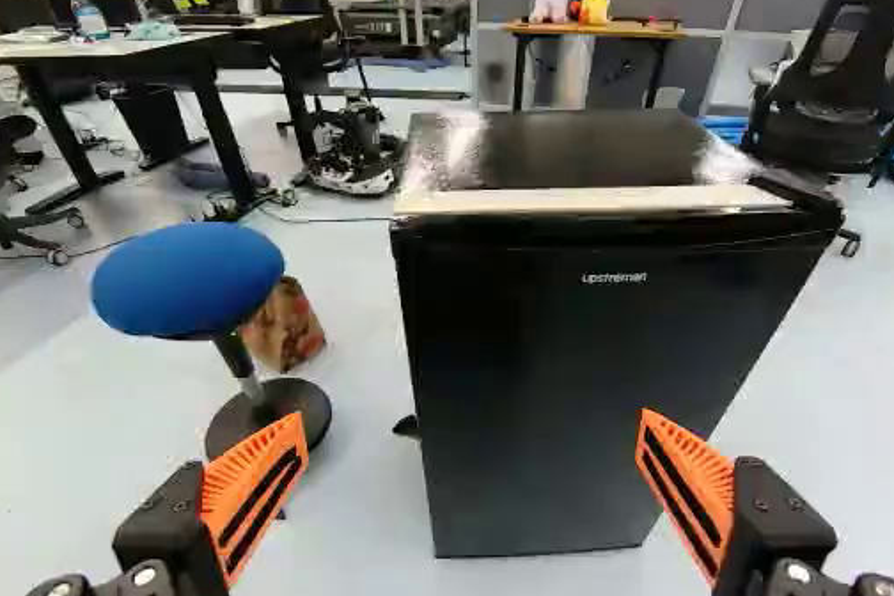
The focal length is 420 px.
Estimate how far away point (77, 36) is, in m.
1.530
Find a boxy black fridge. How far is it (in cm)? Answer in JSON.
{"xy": [575, 376], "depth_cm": 54.6}
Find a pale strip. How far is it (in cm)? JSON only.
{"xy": [593, 199], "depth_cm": 44.9}
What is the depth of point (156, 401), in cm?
123.2
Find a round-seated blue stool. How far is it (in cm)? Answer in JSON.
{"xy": [188, 281], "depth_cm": 70.6}
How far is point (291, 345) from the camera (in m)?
1.285
